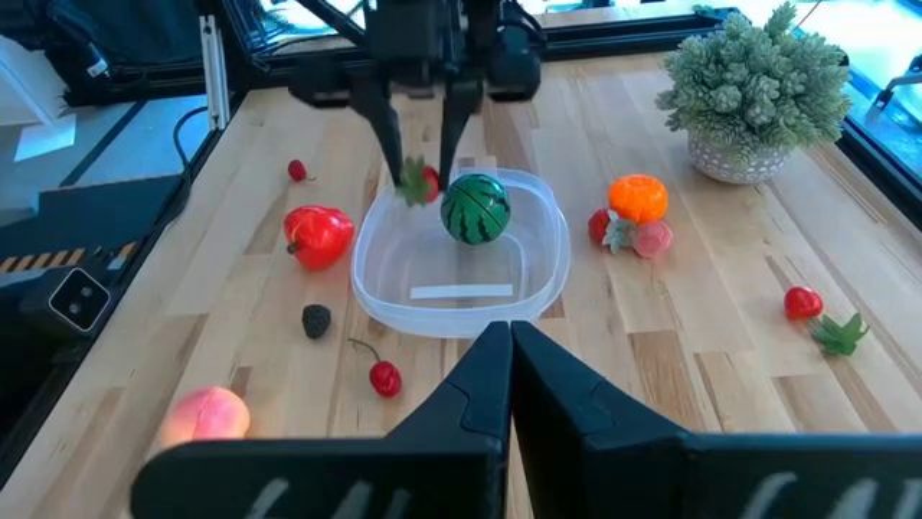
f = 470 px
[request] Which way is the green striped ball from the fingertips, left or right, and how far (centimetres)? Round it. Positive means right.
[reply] -1
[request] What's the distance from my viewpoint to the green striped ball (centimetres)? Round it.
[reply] 39
